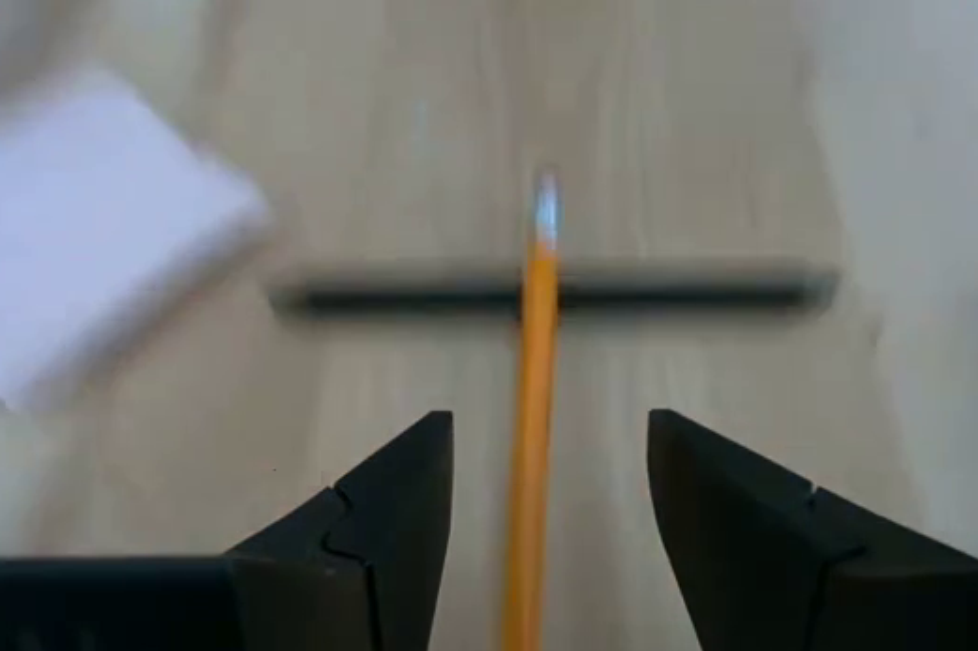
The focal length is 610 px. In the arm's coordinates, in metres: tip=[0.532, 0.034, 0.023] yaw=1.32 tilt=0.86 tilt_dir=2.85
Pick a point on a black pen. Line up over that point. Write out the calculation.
Black pen: pixel (611, 295)
Going straight down, the gripper lands at: (531, 473)
Error right in the picture ~ 0.022 m
Error up in the picture ~ 0.047 m
Picture right, in the arm's axes = (cos(yaw), sin(yaw)) = (cos(1.32), sin(1.32)) = (0.248, 0.969)
Picture up, in the arm's axes = (-sin(yaw), cos(yaw)) = (-0.969, 0.248)
Move = error right * picture right + error up * picture up = 0.022 * (0.248, 0.969) + 0.047 * (-0.969, 0.248) = (-0.040, 0.033) m
Target = tip + move = (0.532, 0.034) + (-0.040, 0.033) = (0.492, 0.067) m
Distance to move = sqrt((-0.040)**2 + 0.033**2) = 0.052 m
Lined up before the move (within 0.02 m)? 0.052 >= 0.02, so no
